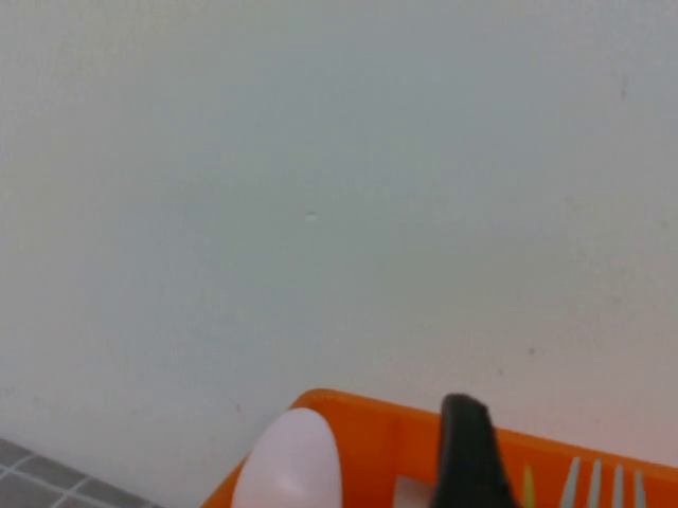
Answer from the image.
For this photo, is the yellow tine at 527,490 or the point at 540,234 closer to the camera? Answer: the yellow tine at 527,490
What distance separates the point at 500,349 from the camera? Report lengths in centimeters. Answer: 30.7 cm
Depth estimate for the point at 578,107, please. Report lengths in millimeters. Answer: 264 mm
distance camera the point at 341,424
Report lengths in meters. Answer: 0.273 m
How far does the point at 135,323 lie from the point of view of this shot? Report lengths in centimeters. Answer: 39.5 cm
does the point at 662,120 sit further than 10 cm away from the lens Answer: yes
